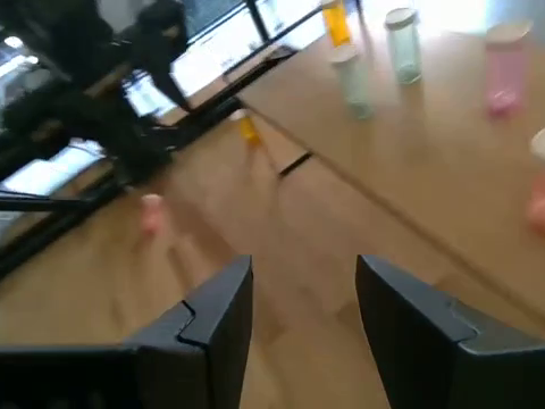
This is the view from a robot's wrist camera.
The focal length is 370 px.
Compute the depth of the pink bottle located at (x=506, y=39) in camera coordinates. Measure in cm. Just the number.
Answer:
23
